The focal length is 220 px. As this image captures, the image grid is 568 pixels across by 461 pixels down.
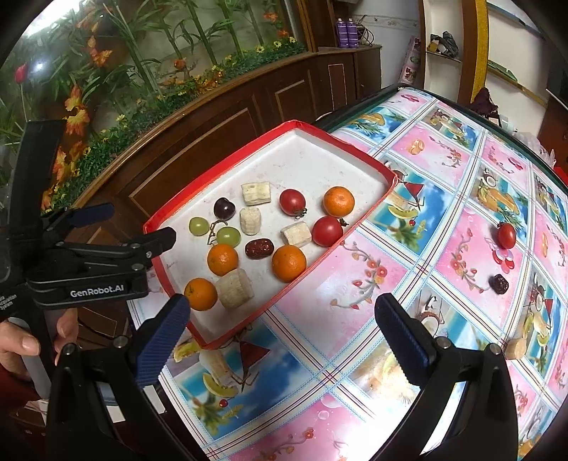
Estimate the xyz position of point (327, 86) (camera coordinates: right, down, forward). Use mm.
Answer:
(290, -931, 1129)

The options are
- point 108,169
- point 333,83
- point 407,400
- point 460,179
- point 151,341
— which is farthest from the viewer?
point 333,83

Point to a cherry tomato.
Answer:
[506, 235]

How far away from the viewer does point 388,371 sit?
15.4 cm

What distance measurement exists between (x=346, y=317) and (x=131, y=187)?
2.963 feet

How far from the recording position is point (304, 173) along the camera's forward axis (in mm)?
298

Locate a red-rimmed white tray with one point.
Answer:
[369,209]

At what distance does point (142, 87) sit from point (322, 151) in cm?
83.0

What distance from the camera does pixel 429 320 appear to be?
0.168 m

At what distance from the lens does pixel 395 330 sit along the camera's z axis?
8.1 centimetres

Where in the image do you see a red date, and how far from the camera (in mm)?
(258,248), 232 mm

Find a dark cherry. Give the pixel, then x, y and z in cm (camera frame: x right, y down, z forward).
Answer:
(224,207), at (-7.1, -3.2, 26.3)

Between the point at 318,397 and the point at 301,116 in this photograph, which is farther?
the point at 301,116

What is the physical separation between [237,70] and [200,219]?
926 mm

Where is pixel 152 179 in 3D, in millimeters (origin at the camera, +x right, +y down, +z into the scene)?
(-542, -229, 784)

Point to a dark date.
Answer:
(498,283)

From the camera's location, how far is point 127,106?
60.3 centimetres

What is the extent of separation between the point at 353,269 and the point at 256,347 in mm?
129

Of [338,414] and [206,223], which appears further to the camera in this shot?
[206,223]

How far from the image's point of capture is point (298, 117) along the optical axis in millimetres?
1180

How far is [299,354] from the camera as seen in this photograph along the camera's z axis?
0.184m

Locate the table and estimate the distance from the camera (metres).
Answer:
[355, 372], 0.162 metres

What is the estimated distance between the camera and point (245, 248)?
23.8 cm
